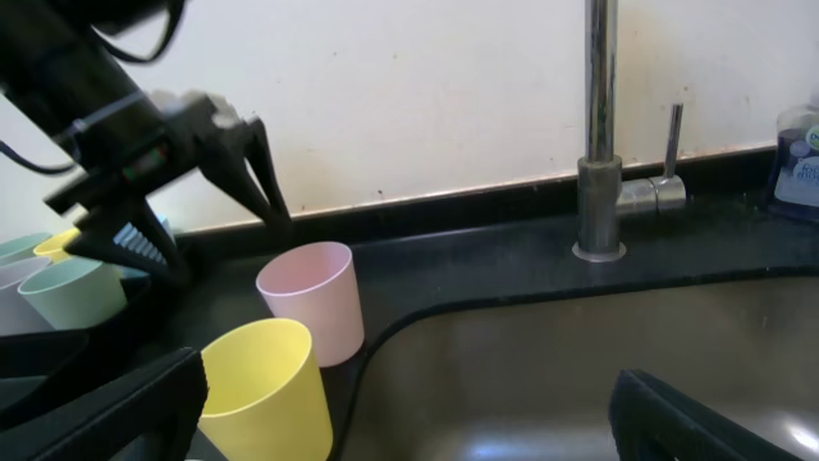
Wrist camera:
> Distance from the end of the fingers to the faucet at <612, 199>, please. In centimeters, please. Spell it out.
thirty-four centimetres
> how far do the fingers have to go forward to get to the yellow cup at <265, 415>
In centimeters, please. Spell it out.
eight centimetres
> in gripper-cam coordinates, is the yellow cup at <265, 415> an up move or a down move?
down
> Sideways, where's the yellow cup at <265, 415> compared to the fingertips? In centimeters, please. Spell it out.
eight centimetres to the left
